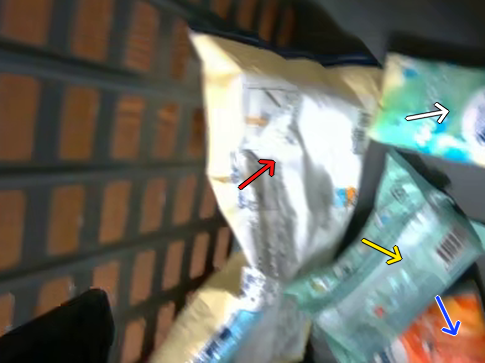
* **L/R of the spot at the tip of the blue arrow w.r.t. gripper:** right
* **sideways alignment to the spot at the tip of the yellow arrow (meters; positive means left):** -0.057
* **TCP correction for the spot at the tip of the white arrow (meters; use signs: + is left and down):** [-0.083, -0.004]
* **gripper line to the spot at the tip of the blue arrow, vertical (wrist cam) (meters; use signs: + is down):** 0.112
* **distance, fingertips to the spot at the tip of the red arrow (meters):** 0.096
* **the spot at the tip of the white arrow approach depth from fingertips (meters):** 0.149
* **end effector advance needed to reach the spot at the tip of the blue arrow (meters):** 0.096
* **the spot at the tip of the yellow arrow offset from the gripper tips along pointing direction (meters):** 0.116
